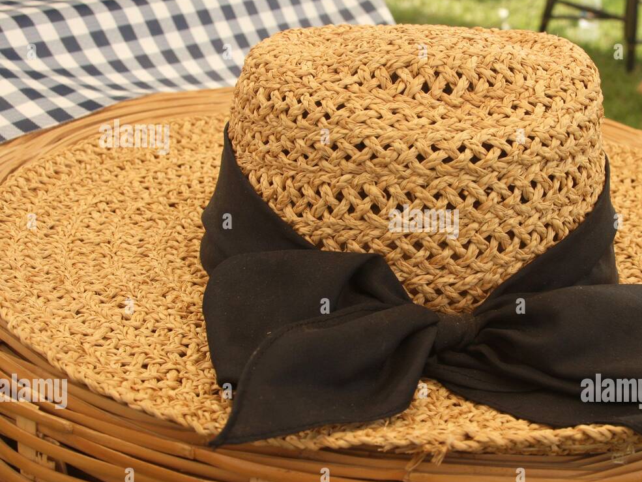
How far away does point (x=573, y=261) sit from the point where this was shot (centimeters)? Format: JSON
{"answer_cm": 62.2}
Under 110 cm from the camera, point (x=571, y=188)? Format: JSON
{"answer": true}
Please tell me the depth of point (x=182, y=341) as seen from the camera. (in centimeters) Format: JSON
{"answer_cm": 60.9}
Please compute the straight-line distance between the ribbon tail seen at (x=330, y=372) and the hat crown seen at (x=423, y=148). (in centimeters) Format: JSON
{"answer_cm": 10.6}
